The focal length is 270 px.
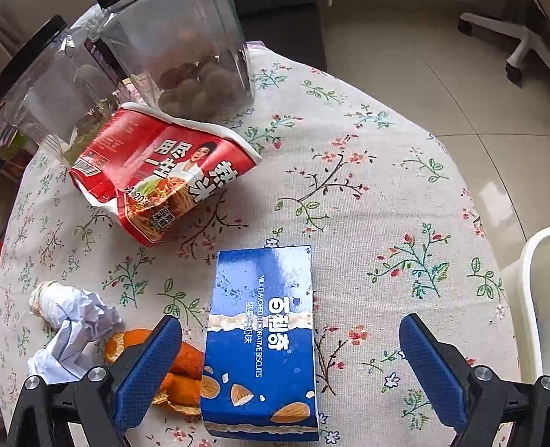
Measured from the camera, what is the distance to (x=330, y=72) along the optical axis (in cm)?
61.2

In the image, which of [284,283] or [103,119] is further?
[103,119]

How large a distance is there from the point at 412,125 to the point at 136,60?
0.749 feet

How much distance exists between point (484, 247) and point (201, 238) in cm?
19.2

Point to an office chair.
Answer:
(525, 34)

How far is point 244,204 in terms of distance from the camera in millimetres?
183

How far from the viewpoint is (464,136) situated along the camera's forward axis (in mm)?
467

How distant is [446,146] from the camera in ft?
1.528

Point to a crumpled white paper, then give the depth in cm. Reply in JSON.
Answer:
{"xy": [74, 333], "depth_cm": 11.9}

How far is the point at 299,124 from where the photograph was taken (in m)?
0.204

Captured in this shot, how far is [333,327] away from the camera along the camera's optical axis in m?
0.140

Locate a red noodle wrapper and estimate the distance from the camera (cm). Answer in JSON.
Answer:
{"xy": [157, 173], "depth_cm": 16.0}

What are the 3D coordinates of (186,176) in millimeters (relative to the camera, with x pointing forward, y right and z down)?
(143, -50, -26)

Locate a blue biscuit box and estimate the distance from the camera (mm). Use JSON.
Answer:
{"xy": [263, 338], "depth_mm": 120}

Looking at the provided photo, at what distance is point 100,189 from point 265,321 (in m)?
0.134

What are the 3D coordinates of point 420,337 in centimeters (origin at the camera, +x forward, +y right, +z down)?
(8.5, 5.5, 4.3)

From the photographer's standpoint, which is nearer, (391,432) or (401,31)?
(391,432)

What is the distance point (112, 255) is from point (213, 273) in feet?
0.331

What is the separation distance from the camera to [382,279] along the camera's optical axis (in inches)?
5.68

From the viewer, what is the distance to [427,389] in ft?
0.238

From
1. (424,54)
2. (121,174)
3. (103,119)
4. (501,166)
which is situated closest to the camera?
(121,174)
